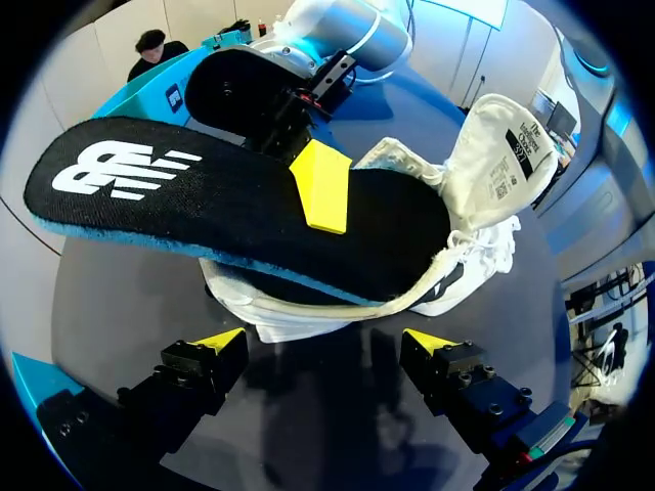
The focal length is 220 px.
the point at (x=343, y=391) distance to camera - 15.5 centimeters
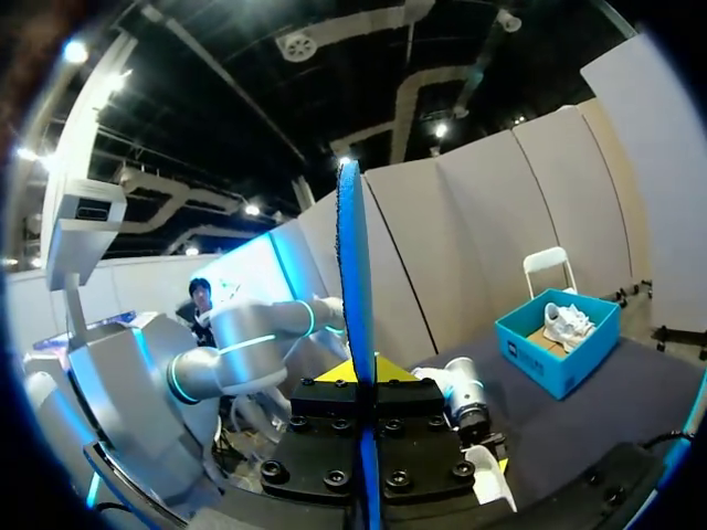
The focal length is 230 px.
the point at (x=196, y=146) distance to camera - 259.7 centimeters
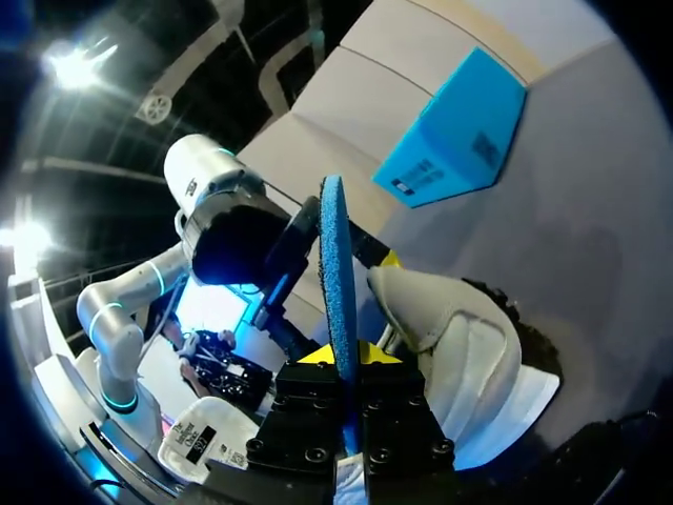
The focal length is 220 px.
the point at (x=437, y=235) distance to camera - 35.4 centimeters
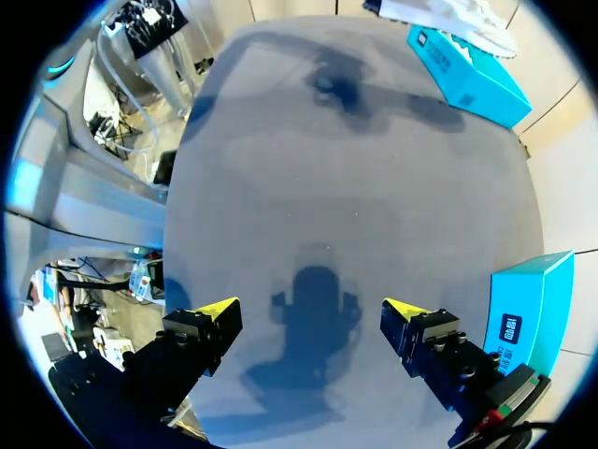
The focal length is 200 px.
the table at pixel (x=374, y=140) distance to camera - 31.5 centimeters
